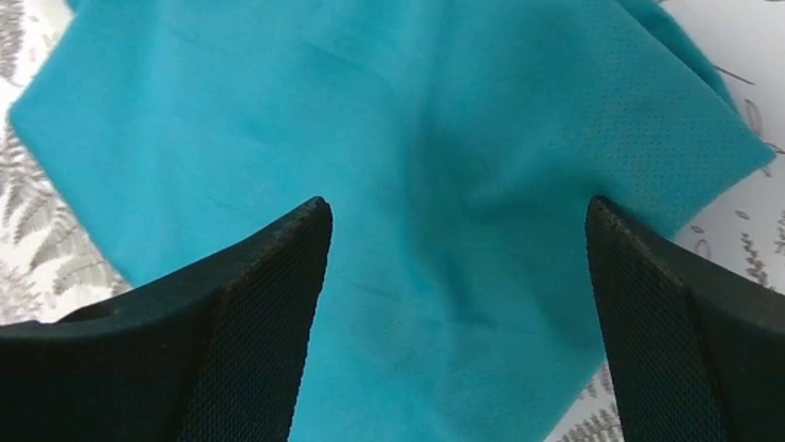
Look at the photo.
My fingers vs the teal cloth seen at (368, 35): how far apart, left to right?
It's 29 mm to the left.

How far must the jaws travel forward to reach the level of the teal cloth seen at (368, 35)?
Approx. 63 mm.

